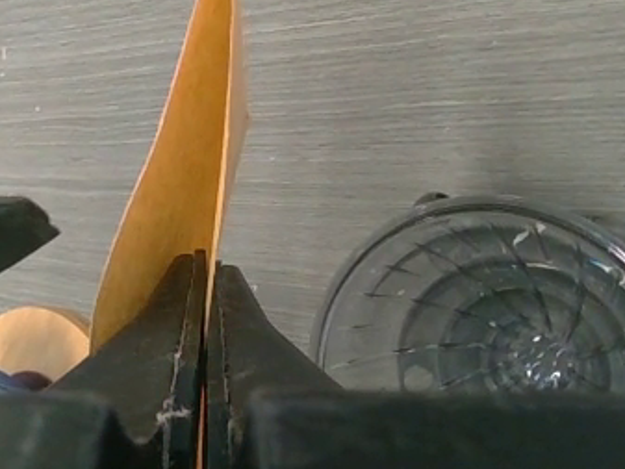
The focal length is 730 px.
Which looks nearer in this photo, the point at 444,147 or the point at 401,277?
the point at 401,277

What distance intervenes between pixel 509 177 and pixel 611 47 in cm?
7.5

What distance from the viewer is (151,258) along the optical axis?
0.143 m

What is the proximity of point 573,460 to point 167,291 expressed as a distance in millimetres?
94

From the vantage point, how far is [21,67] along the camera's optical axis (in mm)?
548

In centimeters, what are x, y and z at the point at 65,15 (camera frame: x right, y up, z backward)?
(-18.8, 16.7, -52.7)

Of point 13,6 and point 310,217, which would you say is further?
point 13,6

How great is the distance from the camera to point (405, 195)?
39.7 centimetres

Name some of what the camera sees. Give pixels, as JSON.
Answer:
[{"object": "filter", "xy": [199, 104]}]

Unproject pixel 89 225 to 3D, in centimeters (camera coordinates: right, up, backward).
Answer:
(-15.9, 0.7, -50.4)

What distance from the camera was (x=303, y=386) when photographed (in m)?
0.085

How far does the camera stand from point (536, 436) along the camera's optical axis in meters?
0.035

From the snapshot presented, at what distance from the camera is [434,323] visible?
25.0cm

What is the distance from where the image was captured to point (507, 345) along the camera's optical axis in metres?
0.266

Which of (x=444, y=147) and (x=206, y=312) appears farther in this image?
(x=444, y=147)

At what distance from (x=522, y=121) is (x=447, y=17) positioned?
0.228ft

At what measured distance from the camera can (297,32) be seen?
43.3 centimetres

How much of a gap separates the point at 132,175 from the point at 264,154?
106 mm
